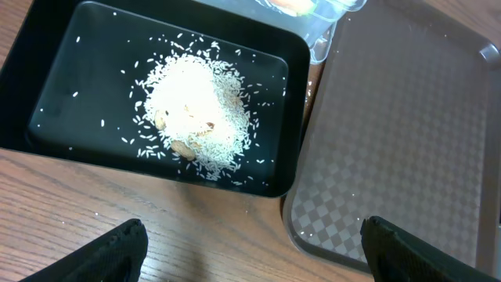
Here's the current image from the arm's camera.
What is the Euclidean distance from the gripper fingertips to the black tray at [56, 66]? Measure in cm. approx. 27.8 cm
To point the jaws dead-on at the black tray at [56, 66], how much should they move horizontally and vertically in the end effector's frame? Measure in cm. left: 19.9 cm, up: 2.9 cm
